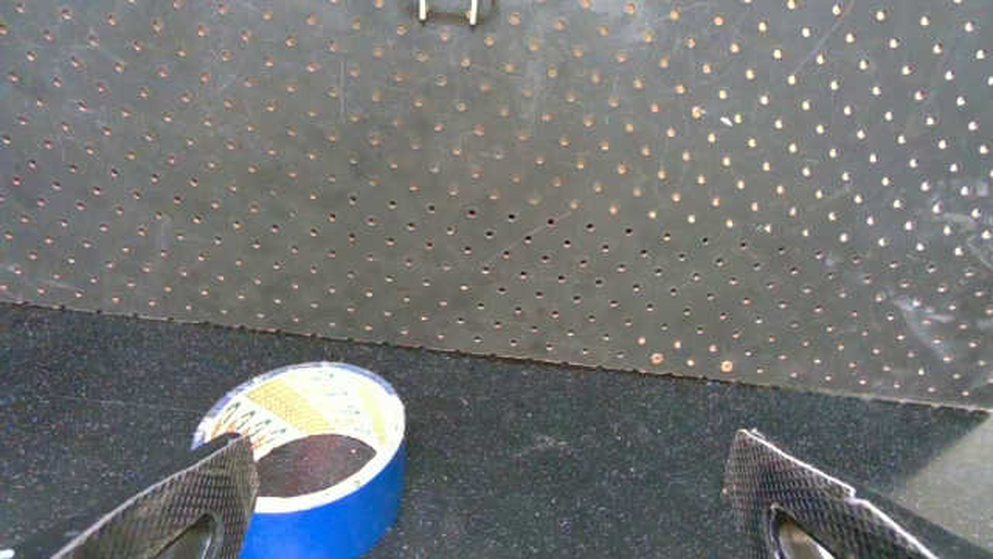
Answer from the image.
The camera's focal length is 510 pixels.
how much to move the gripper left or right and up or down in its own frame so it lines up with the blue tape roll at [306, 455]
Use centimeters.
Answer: It's 10.5 centimeters to the left and 13.9 centimeters down in the gripper's frame.
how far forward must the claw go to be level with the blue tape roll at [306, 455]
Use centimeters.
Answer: It's 12.3 centimeters.
